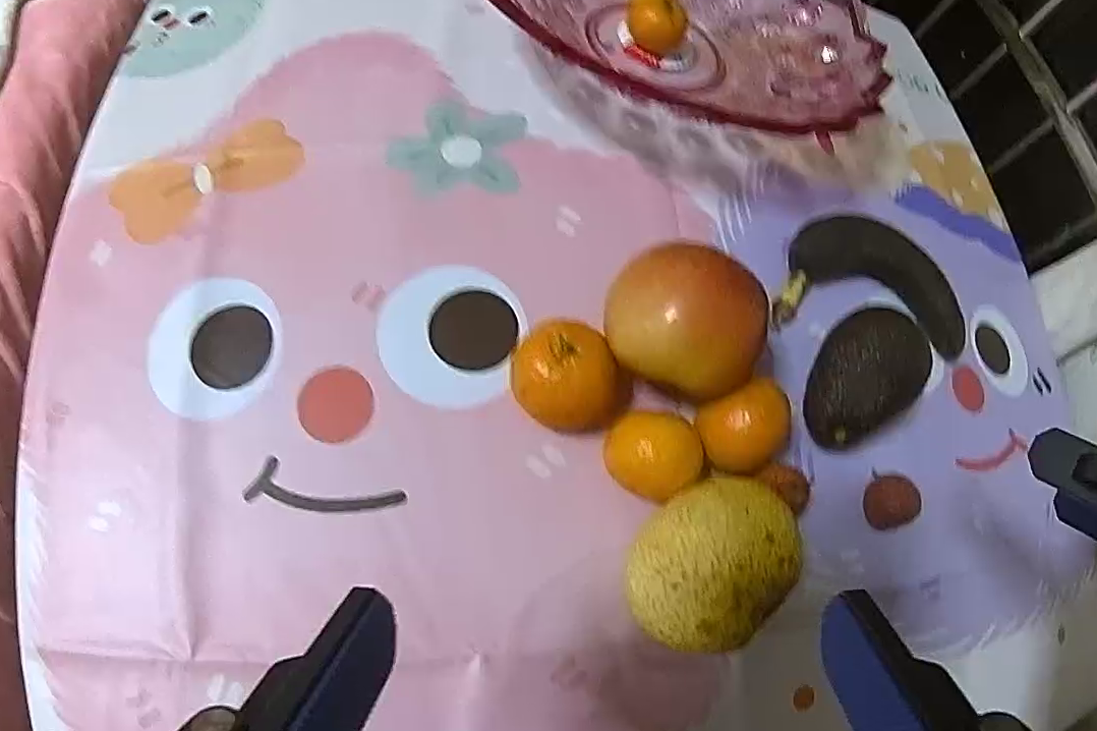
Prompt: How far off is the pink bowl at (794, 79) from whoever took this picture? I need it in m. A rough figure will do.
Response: 0.35m

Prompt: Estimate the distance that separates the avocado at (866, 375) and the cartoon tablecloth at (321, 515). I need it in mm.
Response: 246mm

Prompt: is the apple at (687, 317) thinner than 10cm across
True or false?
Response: True

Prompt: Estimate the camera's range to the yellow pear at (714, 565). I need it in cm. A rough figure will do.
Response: 21cm

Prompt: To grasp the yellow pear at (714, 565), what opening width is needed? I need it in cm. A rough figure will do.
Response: 7cm

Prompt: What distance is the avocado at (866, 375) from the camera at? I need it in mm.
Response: 273mm

